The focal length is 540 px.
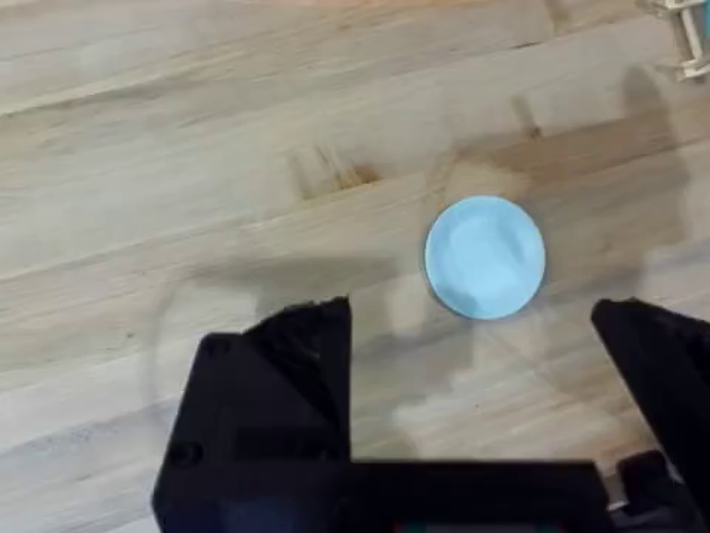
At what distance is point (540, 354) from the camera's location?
510 millimetres

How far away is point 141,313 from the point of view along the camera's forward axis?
1.537 feet

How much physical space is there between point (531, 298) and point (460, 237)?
0.090 m

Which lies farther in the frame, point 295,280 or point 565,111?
point 565,111

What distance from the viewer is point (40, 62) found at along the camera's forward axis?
0.470 meters

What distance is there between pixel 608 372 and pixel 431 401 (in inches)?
6.94

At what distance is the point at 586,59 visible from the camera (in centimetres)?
53.2

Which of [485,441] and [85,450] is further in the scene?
[485,441]

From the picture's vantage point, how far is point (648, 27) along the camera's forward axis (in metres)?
0.541

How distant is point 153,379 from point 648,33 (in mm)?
578

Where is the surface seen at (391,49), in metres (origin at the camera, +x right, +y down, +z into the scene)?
(0.034, -0.203, 0.508)

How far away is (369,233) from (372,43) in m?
0.178

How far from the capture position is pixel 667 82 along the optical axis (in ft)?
1.773

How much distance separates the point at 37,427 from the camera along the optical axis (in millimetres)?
453

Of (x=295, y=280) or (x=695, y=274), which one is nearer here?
(x=295, y=280)

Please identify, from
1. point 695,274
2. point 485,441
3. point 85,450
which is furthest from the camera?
point 695,274

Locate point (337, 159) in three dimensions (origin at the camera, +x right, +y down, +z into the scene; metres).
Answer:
(-0.016, -0.099, 0.497)

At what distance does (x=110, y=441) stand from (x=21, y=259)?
173 millimetres

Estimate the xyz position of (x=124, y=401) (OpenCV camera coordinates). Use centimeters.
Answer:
(-19.9, 11.7, 46.3)

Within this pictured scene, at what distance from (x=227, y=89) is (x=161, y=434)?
31.1 centimetres

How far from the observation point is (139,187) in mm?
474

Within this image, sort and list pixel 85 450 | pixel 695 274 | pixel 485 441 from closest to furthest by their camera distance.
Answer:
pixel 85 450 → pixel 485 441 → pixel 695 274

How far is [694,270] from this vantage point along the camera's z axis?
1.749 ft
